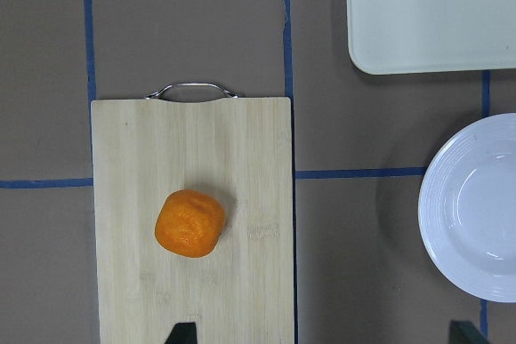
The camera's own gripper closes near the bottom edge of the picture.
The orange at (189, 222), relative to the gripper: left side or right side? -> left
